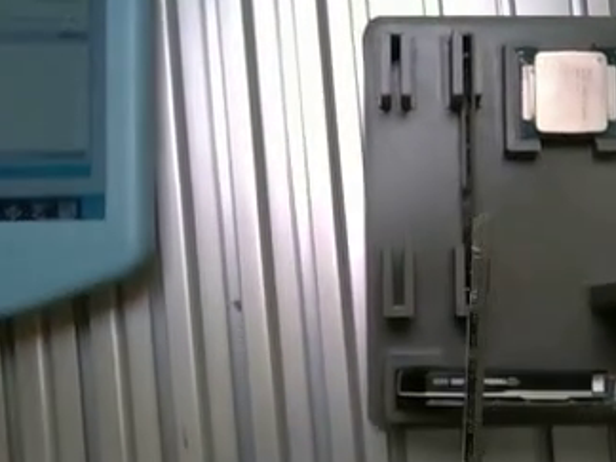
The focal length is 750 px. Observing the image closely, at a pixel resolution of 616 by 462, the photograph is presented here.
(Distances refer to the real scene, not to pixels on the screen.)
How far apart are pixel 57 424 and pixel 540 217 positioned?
277 mm

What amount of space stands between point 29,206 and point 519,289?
0.248 m

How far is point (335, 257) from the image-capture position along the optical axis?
403mm

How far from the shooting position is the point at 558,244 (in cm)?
38.3

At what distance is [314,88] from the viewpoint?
16.34 inches

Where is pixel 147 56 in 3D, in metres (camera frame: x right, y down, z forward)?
(-0.078, -0.085, 0.394)

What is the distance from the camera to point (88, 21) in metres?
0.396

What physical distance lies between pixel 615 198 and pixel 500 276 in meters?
0.074

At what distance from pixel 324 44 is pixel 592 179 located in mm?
161

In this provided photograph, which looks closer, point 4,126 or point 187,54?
point 4,126

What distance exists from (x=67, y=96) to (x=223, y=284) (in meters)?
0.119

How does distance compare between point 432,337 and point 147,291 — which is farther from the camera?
point 147,291

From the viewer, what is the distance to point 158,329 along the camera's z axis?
0.407 m

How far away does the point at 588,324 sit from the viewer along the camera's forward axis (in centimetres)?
37.7

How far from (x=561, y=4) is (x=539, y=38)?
27mm

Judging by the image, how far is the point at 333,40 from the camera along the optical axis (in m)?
0.417

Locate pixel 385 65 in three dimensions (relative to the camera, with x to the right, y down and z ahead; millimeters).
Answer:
(39, -82, 382)

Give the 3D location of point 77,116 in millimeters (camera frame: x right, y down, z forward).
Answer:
(-111, -54, 390)

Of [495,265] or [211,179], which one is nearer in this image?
[495,265]

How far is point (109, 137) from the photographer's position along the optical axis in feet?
1.257

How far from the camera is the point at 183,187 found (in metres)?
0.417
